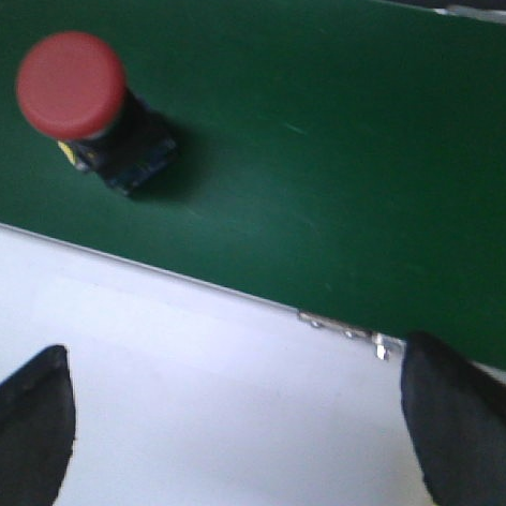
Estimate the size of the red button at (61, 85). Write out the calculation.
Real size ≈ 3.7 cm
Opposite edges: (16, 90), (125, 80)
Size in the image = √((125 - 16)² + (90 - 80)²) = 109 px
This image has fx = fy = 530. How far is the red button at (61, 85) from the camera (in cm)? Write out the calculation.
Distance from the camera = focal length × real size / size in the image = 530 × 3.7 / 109 = 18.0 cm
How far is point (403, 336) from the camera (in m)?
0.227
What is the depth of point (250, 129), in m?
0.249
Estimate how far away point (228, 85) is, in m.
0.253
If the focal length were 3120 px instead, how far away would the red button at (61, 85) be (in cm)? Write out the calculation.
Distance from the camera = focal length × real size / size in the image = 3120 × 3.7 / 109 = 105.9 cm
